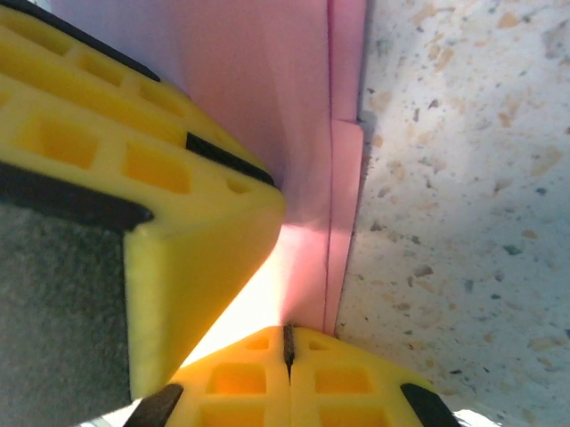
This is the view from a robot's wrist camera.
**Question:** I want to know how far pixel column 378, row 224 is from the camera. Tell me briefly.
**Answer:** 7.1 cm.

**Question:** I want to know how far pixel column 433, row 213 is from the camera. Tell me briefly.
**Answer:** 6.5 cm.

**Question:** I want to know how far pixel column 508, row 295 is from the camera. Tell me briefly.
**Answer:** 6.2 cm.

